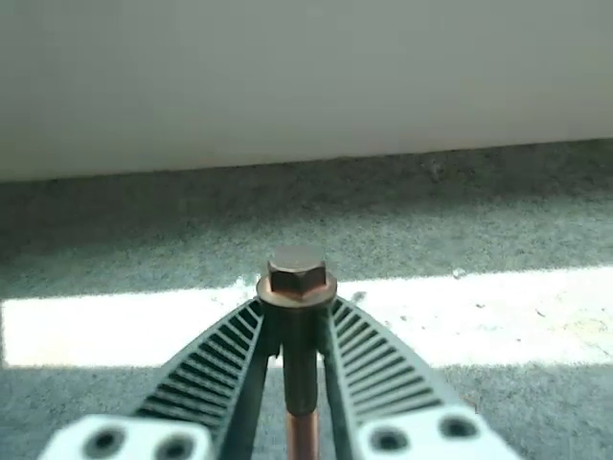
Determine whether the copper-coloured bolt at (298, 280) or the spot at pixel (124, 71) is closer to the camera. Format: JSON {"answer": "copper-coloured bolt at (298, 280)"}
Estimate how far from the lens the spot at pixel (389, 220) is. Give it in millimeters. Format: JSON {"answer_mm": 409}
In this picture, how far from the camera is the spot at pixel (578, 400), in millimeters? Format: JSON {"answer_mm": 274}
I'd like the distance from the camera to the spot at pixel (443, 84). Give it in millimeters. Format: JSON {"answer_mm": 431}
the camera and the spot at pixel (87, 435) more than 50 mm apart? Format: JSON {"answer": true}
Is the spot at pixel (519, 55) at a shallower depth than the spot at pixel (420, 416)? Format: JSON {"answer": false}
